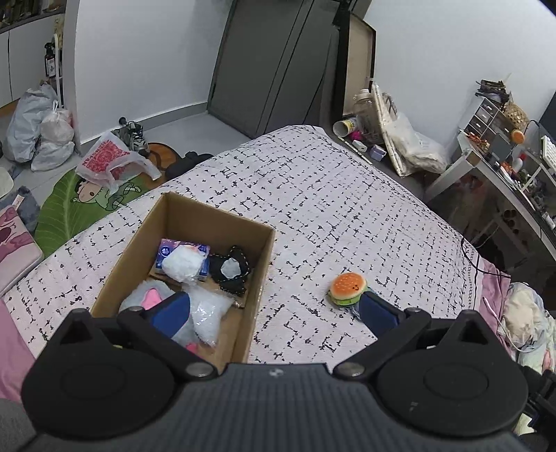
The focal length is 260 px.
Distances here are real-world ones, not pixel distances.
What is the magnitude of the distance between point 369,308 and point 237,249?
25.2 centimetres

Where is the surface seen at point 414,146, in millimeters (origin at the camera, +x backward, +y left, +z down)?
(-812, -509, -310)

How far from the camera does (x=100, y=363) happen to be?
0.052 meters

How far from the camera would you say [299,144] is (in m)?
0.665

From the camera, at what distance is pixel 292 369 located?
60 millimetres

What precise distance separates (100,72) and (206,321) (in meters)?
1.230

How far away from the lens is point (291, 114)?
4.300 feet

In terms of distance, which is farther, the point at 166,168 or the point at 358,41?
the point at 166,168

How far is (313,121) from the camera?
126.1 centimetres

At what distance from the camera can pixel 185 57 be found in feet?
3.795

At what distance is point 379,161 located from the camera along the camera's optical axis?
2.733 ft

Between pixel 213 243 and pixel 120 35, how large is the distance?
3.813 ft

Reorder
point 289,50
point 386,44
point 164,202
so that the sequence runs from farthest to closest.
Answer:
point 289,50
point 386,44
point 164,202

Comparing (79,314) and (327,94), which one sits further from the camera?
(327,94)

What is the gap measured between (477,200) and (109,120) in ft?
5.750

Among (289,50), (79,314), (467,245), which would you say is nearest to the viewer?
(79,314)

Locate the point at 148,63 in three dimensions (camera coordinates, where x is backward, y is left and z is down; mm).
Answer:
(-998, 649, -863)

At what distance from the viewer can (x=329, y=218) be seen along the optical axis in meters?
0.500

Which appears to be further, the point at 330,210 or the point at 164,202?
the point at 330,210

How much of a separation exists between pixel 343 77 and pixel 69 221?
1149 mm

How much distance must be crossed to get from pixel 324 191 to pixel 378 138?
460 millimetres

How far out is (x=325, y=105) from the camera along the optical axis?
2.673ft

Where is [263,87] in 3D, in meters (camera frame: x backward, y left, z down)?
(-1.312, 0.068, -0.824)
